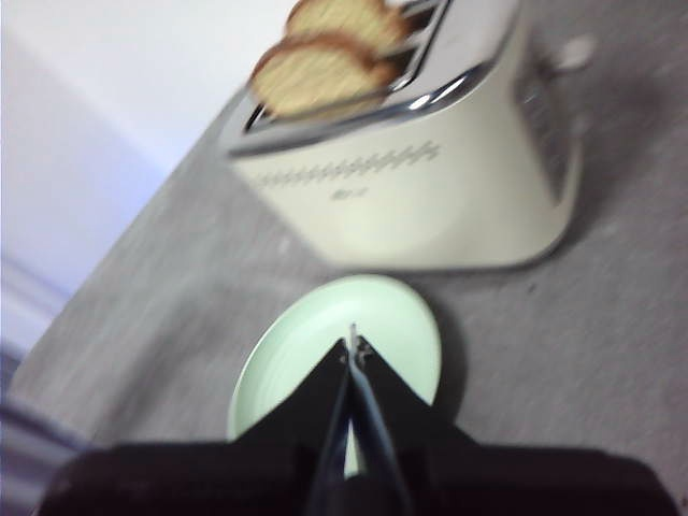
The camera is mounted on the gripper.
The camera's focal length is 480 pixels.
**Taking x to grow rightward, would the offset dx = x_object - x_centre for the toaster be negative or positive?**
positive

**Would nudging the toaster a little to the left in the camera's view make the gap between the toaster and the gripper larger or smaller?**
smaller

